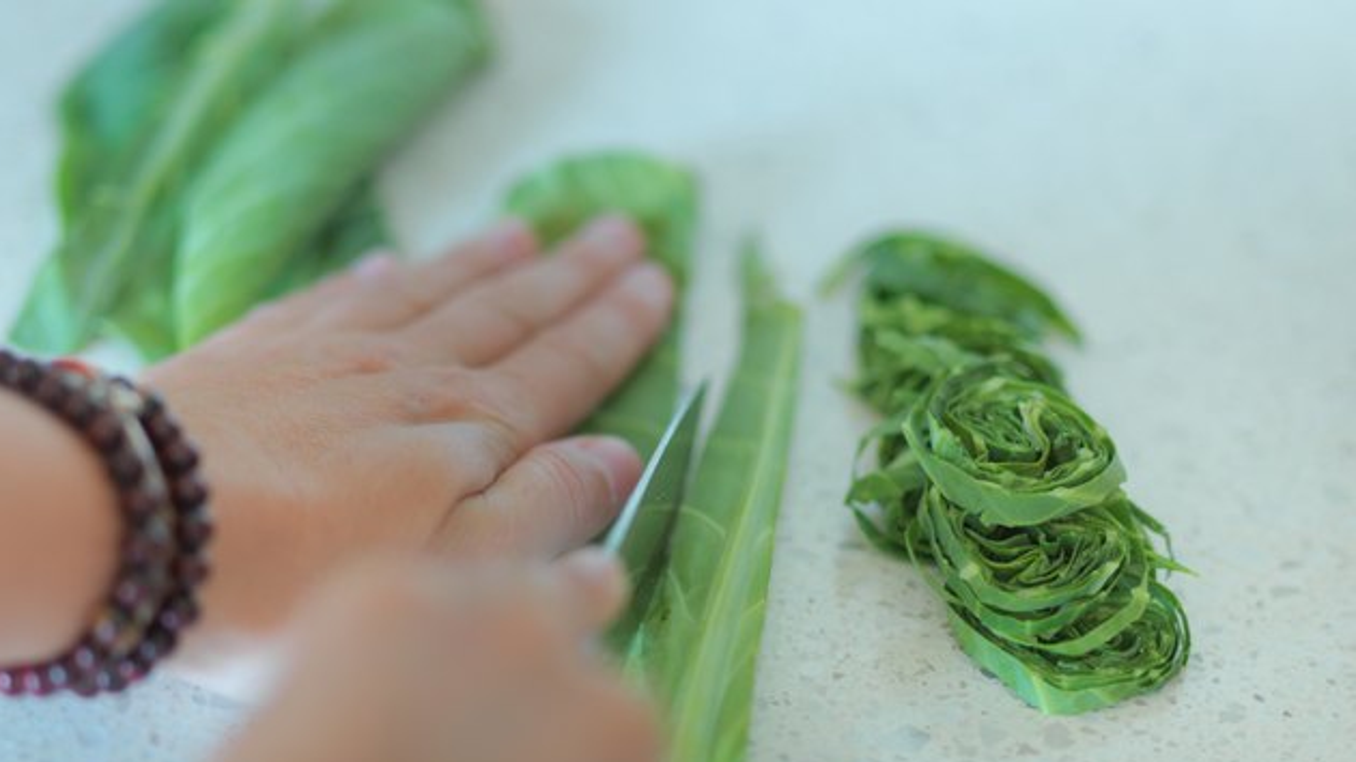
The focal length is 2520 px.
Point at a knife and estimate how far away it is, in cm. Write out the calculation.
Location: (653, 515)
Edge pixels: (614, 646), (696, 386)
Size in the image = √((696 - 614)² + (646 - 386)²) = 273 px
Real size ≈ 8.1 cm
Depth = focal length · real size / size in the image = 2520 · 8.1 / 273 = 74.8 cm
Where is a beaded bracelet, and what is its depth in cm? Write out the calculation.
Location: (143, 513)
Edge pixels: (87, 367), (134, 681)
Size in the image = √((134 - 87)² + (681 - 367)²) = 317 px
Real size ≈ 8.4 cm
Depth = focal length · real size / size in the image = 2520 · 8.4 / 317 = 66.8 cm
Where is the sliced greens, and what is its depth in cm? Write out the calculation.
Location: (1004, 483)
Edge pixels: (883, 237), (1116, 702)
Size in the image = √((1116 - 883)² + (702 - 237)²) = 520 px
Real size ≈ 15.3 cm
Depth = focal length · real size / size in the image = 2520 · 15.3 / 520 = 74.1 cm
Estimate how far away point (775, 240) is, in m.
0.924
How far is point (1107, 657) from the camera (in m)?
0.724
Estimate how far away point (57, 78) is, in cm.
100.6
